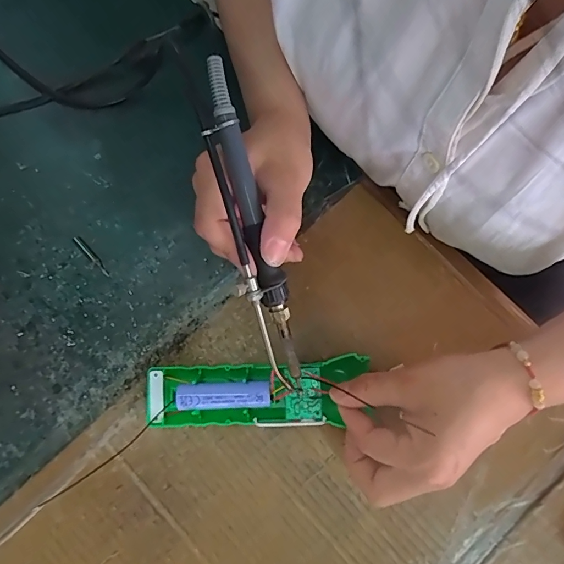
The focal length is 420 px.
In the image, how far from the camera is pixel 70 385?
12.50 inches

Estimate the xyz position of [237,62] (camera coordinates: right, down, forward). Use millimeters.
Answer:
(-31, -153, 294)

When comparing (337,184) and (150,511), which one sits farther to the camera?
(337,184)

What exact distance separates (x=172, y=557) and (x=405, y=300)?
0.837ft

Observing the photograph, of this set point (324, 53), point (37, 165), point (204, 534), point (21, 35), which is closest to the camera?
point (324, 53)

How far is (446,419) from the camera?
0.23 metres

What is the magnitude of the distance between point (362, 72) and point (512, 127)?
0.279 ft

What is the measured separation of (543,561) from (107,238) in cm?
39.7

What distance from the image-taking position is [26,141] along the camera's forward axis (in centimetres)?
33.4

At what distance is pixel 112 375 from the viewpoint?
321 mm

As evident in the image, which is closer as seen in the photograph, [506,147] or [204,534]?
[506,147]

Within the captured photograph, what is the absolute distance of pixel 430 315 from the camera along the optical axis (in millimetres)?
335

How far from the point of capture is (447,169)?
0.768ft

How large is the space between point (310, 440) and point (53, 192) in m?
0.28

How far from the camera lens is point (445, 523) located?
0.31 meters

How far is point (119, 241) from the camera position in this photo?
33.8 cm

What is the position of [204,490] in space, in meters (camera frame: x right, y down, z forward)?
(-0.057, 0.152, 0.309)

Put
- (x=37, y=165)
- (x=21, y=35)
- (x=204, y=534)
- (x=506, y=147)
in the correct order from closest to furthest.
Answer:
(x=506, y=147)
(x=204, y=534)
(x=37, y=165)
(x=21, y=35)

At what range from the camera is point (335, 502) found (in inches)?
12.24

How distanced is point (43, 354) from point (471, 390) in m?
0.30

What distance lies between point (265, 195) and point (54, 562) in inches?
11.35

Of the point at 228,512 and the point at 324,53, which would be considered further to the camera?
the point at 228,512

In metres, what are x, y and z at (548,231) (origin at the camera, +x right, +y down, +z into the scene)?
(0.156, -0.029, 0.247)
